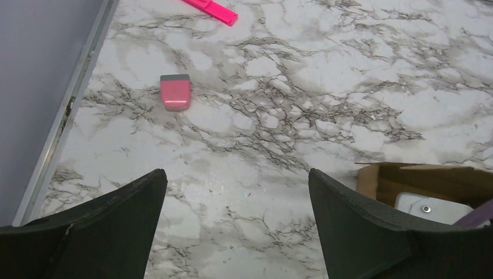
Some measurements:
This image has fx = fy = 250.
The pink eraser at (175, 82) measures 4 cm across.
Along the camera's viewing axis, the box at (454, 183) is 34 cm out.
